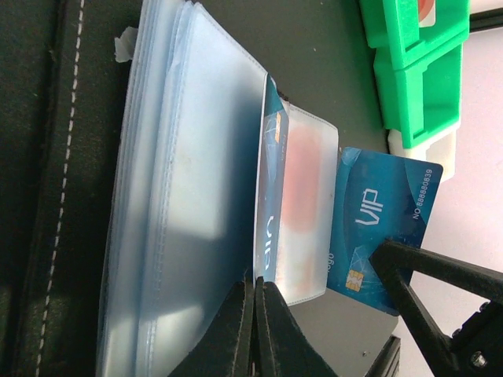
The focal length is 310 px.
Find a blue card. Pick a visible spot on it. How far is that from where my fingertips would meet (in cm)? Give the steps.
Where the fingertips would meet: pixel (254, 297), depth: about 9.6 cm
Blue card: pixel (385, 192), depth: about 17.3 cm
Forward = object depth - fingertip depth = 17.3 - 9.6 = 7.7 cm
Right of the fingertips: about 7.4 cm
Down from the fingertips: about -3.2 cm
Total distance = sqrt(forward^2 + right^2 + down^2) = sqrt(7.7^2 + 7.4^2 + (-3.2)^2) = 11.1 cm
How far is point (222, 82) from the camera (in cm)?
9.1
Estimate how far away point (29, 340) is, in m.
0.064
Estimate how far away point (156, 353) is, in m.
0.079
